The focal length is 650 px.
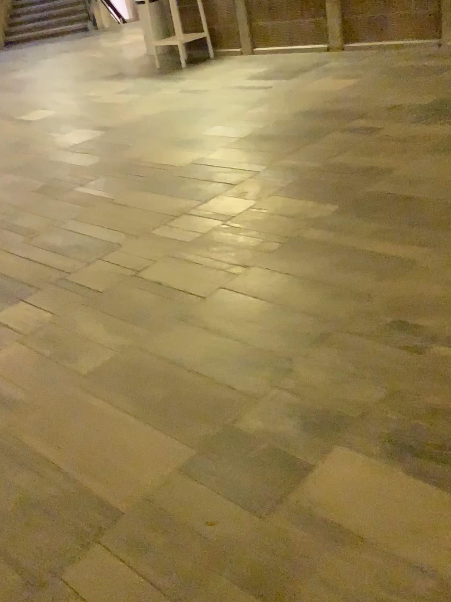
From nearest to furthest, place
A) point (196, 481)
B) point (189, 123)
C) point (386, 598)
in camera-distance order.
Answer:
point (386, 598) → point (196, 481) → point (189, 123)

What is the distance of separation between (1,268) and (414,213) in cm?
195

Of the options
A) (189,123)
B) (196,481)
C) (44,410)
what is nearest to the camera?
(196,481)

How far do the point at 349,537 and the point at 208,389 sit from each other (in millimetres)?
698

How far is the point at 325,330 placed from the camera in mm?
2174

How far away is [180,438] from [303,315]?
682 mm

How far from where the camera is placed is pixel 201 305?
97.5 inches

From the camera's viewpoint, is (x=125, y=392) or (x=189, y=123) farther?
(x=189, y=123)

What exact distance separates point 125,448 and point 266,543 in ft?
1.79

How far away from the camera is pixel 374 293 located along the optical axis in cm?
232

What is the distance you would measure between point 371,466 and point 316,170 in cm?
227

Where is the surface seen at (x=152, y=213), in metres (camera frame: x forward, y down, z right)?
(3.44, -0.46, -0.38)

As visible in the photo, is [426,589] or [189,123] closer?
[426,589]

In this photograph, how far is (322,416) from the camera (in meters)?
1.81

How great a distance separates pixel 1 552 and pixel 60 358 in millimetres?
833

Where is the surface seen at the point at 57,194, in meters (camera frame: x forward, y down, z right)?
(4.03, -0.65, -1.03)

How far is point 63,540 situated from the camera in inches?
62.8

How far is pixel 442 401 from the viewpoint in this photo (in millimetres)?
1770

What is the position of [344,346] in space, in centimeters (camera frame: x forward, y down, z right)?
(208, 14, 38)

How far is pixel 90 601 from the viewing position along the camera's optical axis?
1.43m

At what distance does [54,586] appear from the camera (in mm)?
1483

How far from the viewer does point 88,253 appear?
123 inches
